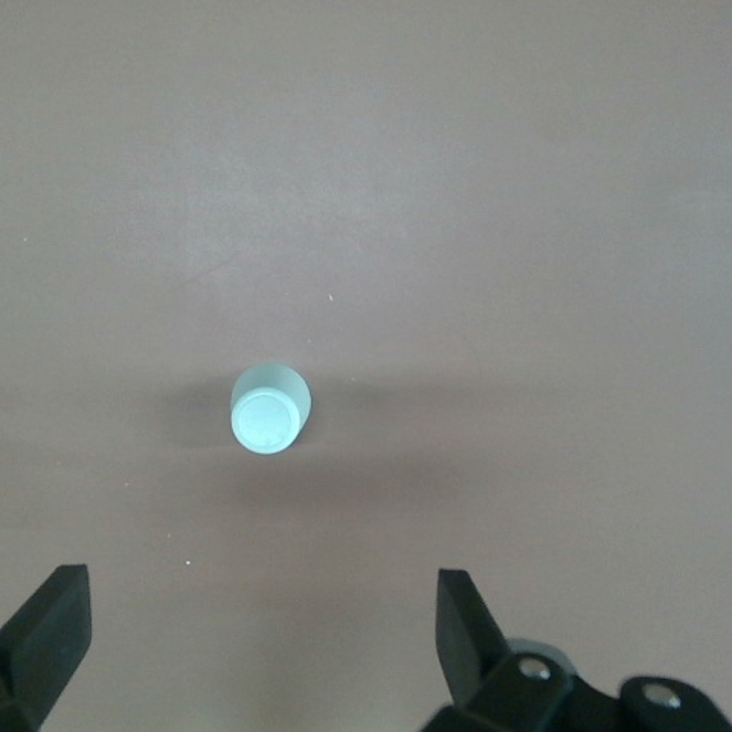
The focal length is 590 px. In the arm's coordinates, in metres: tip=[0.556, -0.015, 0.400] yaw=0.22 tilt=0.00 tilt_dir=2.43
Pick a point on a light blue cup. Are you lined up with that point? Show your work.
Light blue cup: pixel (269, 397)
Going straight down, the gripper lands at: (293, 395)
Offset right in the picture ≈ -0.019 m
Offset up in the picture ≈ 0.001 m
Picture right, in the arm's axes = (cos(yaw), sin(yaw)) = (cos(0.22), sin(0.22)) = (0.976, 0.218)
Picture up, in the arm's axes = (-sin(yaw), cos(yaw)) = (-0.218, 0.976)
Move = offset right × picture right + offset up × picture up = -0.019 × (0.976, 0.218) + 0.001 × (-0.218, 0.976) = (-0.019, -0.003) m
New position = tip + move = (0.556, -0.015) + (-0.019, -0.003) = (0.537, -0.018) m
Distance to move = √((-0.019)² + (-0.003)²) = 0.019 m
Lined up (within 0.02 m)? 0.019 < 0.02, so yes
